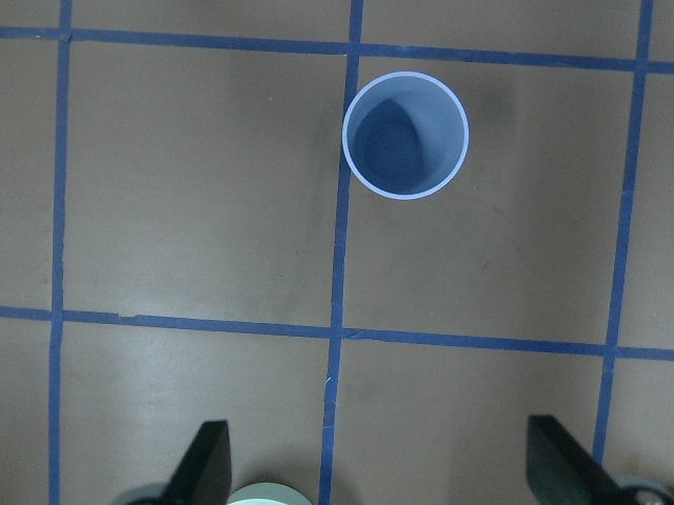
camera depth of pixel [589, 276]:
42 cm
pixel [226, 248] observed depth:
42 cm
pixel [173, 96] depth (from camera):
41 cm
range pixel [589, 276] to pixel [173, 96]:
38 cm
